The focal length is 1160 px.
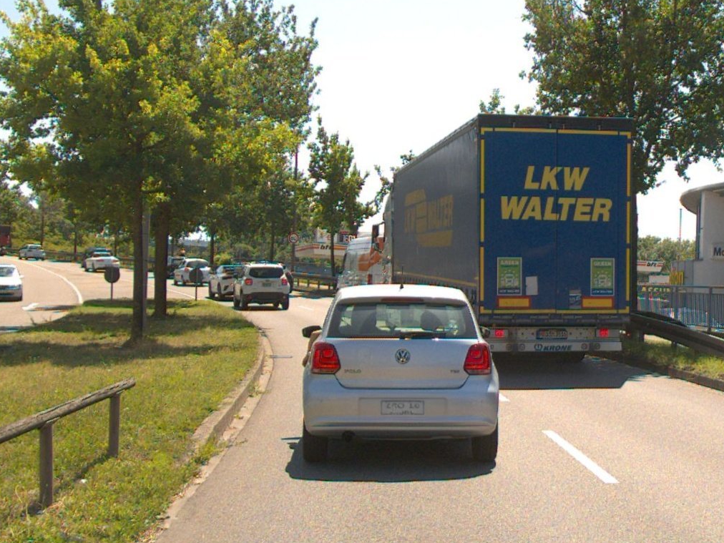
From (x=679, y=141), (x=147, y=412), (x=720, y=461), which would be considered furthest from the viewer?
(x=679, y=141)

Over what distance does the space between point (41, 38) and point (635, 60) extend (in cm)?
1128

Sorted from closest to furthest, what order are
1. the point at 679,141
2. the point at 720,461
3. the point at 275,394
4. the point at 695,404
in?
the point at 720,461
the point at 695,404
the point at 275,394
the point at 679,141

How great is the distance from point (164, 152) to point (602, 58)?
30.5 ft

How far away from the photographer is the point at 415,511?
7646 mm

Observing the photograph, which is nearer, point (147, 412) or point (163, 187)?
point (147, 412)

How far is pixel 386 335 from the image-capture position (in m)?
10.6

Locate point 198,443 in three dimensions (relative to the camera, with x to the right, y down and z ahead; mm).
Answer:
(-1424, 1440, 10377)

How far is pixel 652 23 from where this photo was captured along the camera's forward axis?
21.4m

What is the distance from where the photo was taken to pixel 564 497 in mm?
8192

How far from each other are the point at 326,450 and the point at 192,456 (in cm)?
119

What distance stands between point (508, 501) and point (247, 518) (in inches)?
71.0

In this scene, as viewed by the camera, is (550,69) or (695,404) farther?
(550,69)

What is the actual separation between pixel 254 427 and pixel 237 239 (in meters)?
69.2

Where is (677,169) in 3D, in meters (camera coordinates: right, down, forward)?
(6.66, -2.05, 23.89)

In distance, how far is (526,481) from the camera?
877 centimetres

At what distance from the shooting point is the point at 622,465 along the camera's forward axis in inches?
374

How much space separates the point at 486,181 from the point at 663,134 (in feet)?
22.4

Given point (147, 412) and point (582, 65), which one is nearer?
point (147, 412)

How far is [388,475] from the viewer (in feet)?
30.2

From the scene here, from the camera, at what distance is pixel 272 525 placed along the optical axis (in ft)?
23.9

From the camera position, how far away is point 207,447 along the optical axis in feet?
33.8

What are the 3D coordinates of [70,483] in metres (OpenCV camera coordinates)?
(-1.94, 1.36, 8.02)
